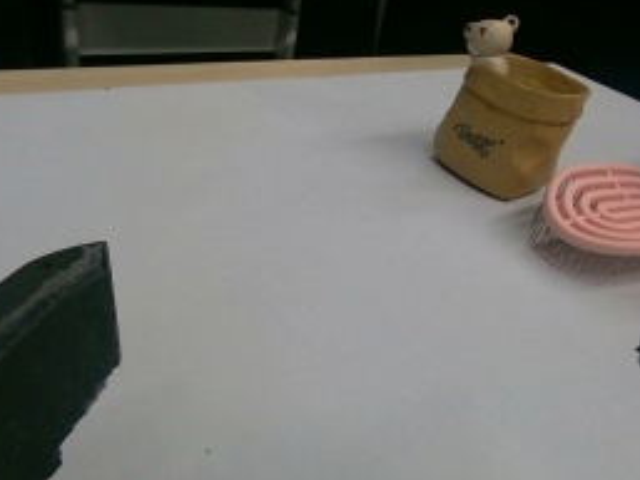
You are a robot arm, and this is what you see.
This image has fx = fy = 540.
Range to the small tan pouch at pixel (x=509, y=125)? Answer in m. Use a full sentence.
The small tan pouch at pixel (x=509, y=125) is at a depth of 0.333 meters.

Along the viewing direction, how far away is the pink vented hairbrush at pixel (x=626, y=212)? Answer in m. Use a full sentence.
From where the picture was taken, the pink vented hairbrush at pixel (x=626, y=212) is about 0.306 meters away.

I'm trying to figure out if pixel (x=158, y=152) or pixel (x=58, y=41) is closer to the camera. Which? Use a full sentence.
Measured from the camera, the closer of pixel (x=158, y=152) and pixel (x=58, y=41) is pixel (x=158, y=152).

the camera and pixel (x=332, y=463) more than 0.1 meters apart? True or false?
true

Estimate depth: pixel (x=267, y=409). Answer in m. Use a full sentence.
Along the camera's viewing axis, pixel (x=267, y=409) is 0.193 meters out.

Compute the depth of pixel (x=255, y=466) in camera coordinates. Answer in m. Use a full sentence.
From the lens, pixel (x=255, y=466) is about 0.174 meters away.

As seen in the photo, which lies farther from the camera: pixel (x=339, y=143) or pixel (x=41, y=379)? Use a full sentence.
Looking at pixel (x=339, y=143) and pixel (x=41, y=379), the one further back is pixel (x=339, y=143).

